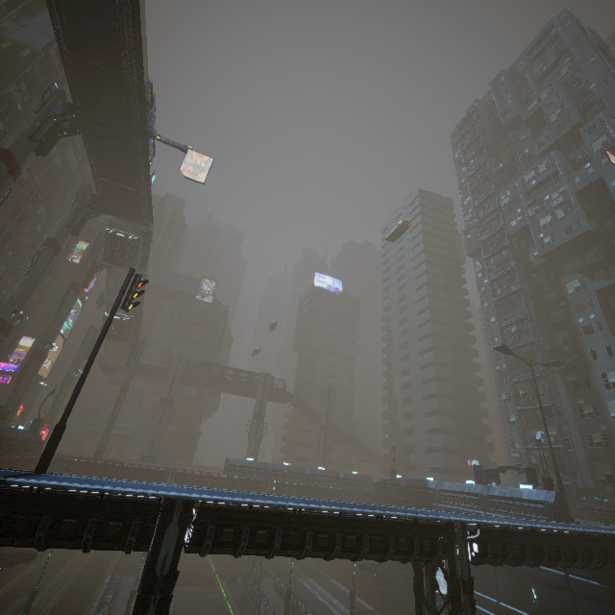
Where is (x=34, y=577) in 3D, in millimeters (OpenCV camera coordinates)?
(-30534, 30104, 34344)

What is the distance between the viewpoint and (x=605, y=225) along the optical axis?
37.6 metres

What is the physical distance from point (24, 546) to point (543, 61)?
83.7 m

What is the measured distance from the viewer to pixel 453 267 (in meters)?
72.4

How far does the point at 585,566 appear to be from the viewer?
17.8 meters

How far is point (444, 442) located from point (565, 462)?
2061 centimetres

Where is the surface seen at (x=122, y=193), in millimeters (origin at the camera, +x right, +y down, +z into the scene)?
(-20434, -12579, 33969)

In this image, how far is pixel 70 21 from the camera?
67.9ft

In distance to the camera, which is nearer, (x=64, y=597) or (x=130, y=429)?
(x=64, y=597)

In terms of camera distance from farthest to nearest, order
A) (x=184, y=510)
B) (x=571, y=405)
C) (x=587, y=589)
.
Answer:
(x=571, y=405), (x=587, y=589), (x=184, y=510)

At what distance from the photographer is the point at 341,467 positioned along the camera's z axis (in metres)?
73.1

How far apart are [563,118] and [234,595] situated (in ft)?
259

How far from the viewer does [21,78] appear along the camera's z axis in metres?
28.3

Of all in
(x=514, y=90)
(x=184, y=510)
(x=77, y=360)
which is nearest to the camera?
(x=184, y=510)

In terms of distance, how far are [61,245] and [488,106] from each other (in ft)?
259

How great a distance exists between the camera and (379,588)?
37062mm

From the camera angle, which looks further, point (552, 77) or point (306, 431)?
point (306, 431)

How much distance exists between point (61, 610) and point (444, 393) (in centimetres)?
5633

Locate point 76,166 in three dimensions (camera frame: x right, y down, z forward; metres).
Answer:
(-33.00, -20.10, 43.91)

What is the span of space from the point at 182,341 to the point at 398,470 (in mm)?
54062

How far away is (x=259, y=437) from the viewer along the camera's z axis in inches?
2218

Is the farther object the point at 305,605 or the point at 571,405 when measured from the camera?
the point at 571,405

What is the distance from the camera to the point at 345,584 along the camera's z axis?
43.1m
